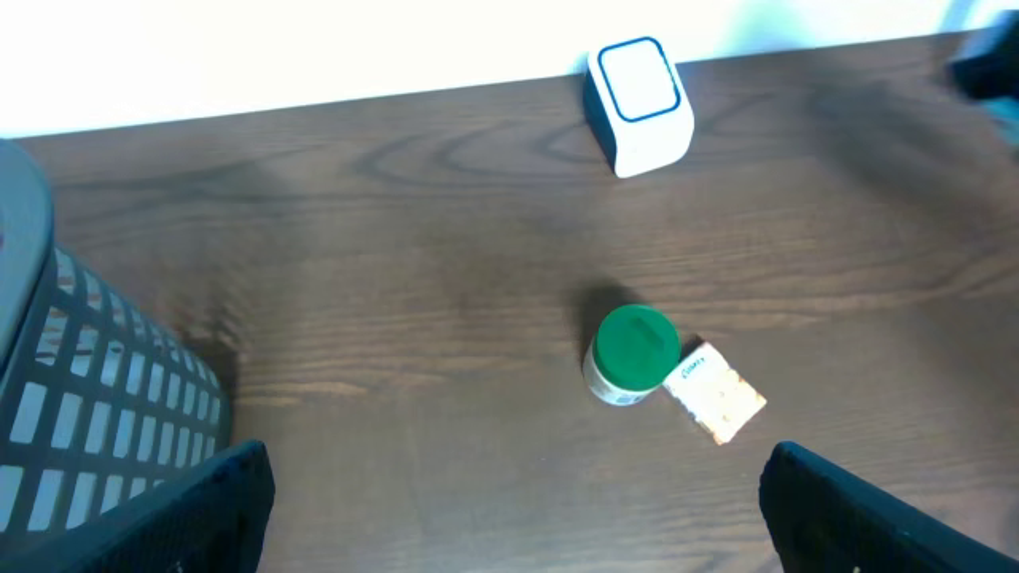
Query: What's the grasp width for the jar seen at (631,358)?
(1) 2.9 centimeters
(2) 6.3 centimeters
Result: (2) 6.3 centimeters
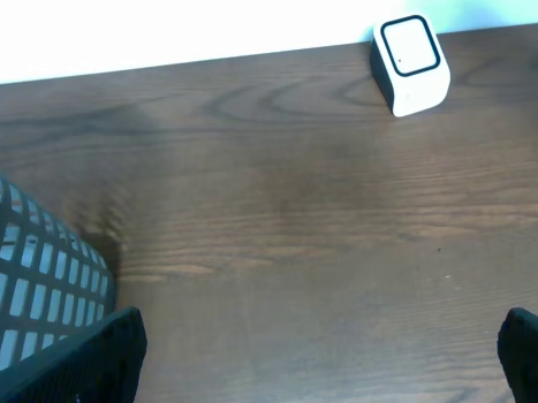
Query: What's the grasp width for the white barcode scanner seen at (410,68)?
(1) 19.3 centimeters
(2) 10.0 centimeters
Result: (2) 10.0 centimeters
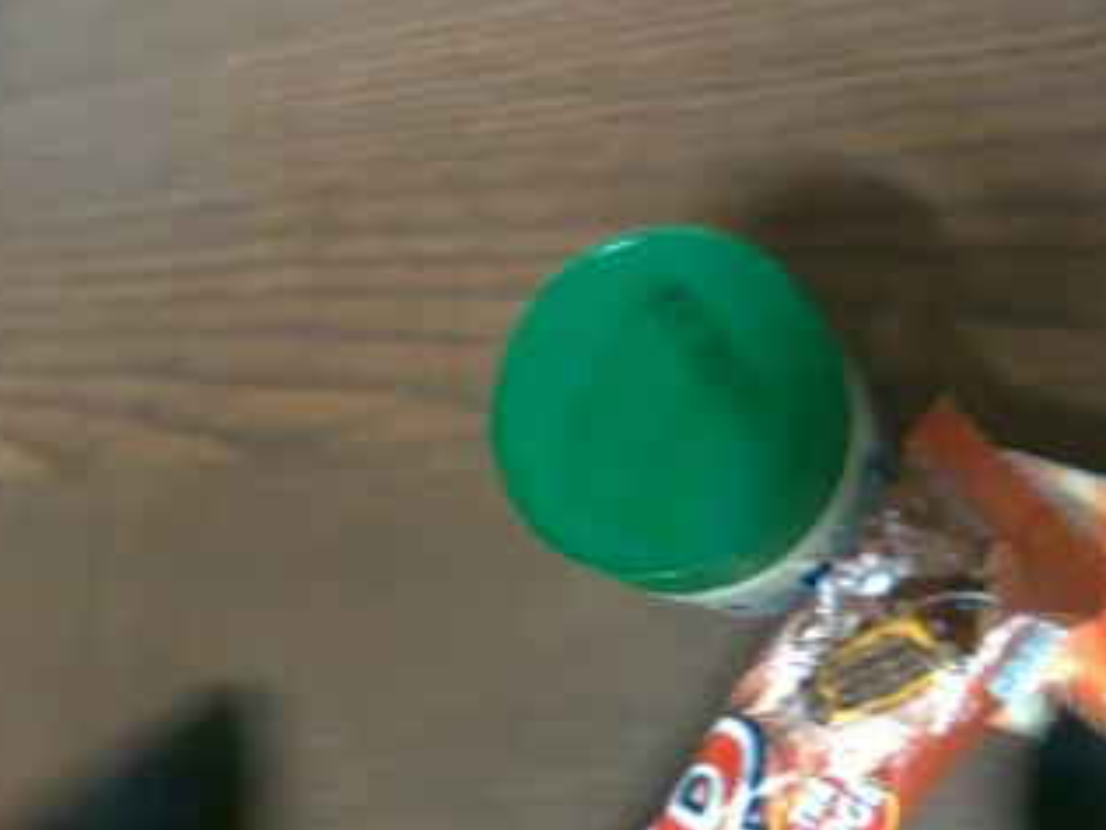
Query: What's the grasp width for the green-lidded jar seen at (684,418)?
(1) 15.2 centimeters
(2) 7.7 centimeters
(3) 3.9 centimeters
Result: (2) 7.7 centimeters
